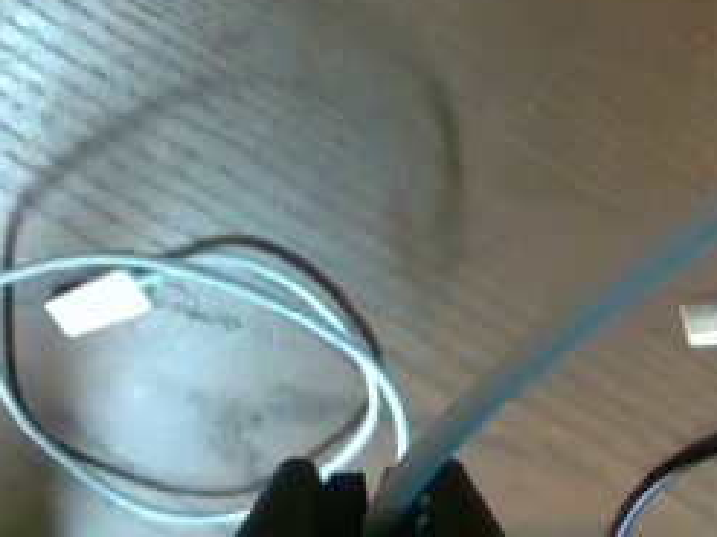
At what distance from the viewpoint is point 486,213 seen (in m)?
0.256

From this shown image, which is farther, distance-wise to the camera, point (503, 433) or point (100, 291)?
point (503, 433)

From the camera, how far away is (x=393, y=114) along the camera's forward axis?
238 mm

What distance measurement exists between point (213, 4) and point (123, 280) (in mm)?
83

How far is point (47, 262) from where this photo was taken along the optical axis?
25.7 centimetres

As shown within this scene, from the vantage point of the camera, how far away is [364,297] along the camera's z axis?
0.269 meters

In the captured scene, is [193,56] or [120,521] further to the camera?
[120,521]

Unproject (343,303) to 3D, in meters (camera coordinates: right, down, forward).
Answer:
(-0.004, 0.009, 0.270)

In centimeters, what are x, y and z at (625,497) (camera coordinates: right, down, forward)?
(8.9, 7.5, 31.9)

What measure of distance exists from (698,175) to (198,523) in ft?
0.622

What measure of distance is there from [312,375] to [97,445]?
0.071m

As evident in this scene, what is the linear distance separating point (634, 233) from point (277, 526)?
203 millimetres

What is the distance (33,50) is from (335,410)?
5.38 inches

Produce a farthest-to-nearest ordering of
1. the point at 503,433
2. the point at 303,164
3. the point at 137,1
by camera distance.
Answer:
the point at 503,433 → the point at 303,164 → the point at 137,1

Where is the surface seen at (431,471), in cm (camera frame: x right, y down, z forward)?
(0.7, 1.9, 8.9)

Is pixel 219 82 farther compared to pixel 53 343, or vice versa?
pixel 53 343

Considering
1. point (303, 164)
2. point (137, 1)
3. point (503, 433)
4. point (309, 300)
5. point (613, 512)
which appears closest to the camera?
point (137, 1)

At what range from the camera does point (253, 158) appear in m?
0.243

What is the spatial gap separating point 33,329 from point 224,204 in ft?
0.225

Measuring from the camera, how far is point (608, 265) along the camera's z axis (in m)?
0.267

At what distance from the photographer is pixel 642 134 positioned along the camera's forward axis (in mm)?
245

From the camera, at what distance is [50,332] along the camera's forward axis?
0.271 m

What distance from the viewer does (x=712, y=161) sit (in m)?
0.250
